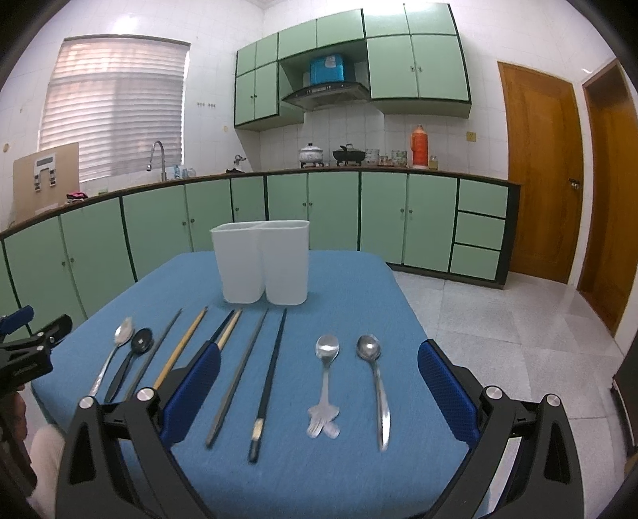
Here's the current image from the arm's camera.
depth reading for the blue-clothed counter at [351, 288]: 0.44 metres
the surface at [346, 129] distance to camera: 2.20 metres
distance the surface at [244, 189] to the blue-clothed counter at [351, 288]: 1.90 metres
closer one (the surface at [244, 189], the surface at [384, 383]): The surface at [384, 383]
